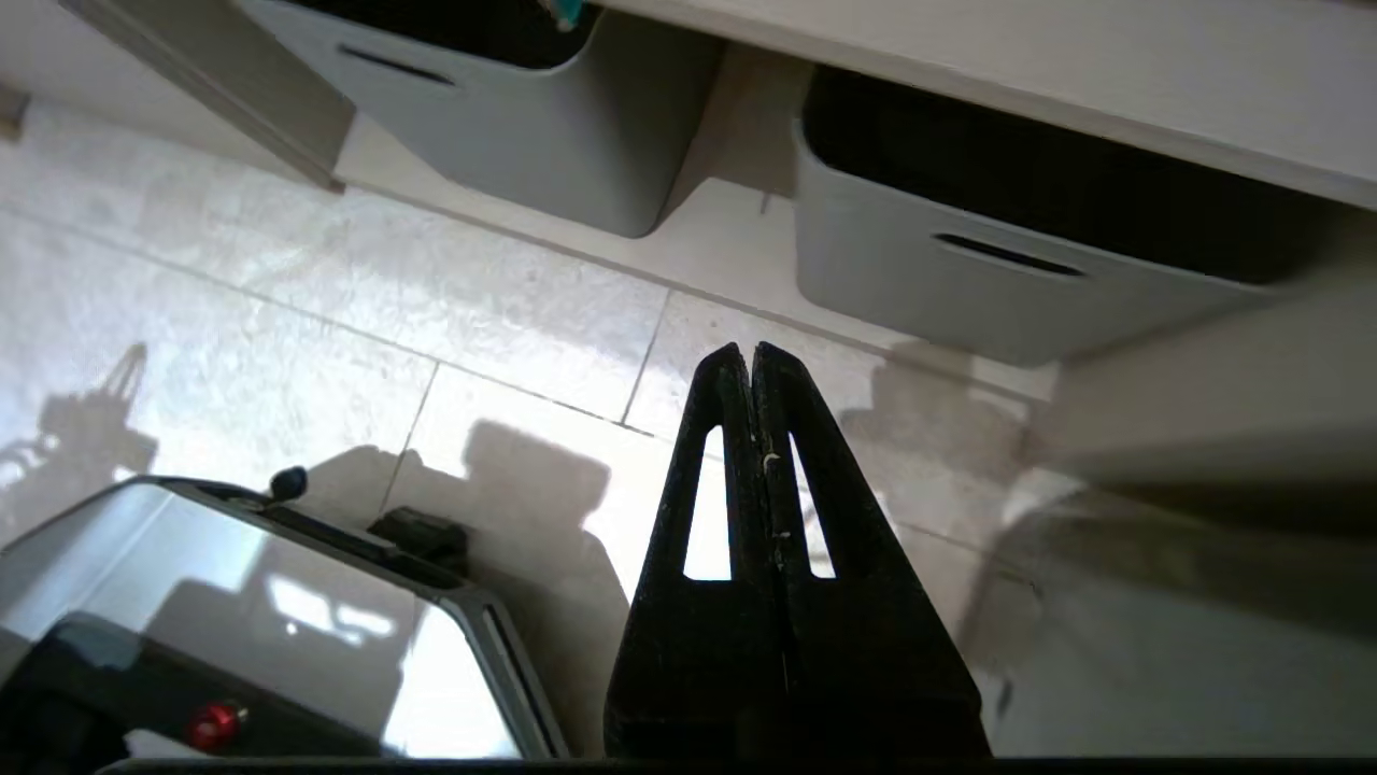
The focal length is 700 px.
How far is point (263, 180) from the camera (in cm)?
76.6
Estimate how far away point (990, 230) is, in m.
0.35
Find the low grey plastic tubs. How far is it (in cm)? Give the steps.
Location: (1011, 257)
Opposite edges: (797, 182), (1248, 302)
Apparent size = sqrt((1248 - 797)^2 + (302 - 182)^2) = 467 px
Real size ≈ 23.2 cm
Distance = focal length * real size / apparent size = 700 * 23.2 / 467 = 34.8 cm
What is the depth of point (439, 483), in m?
0.70
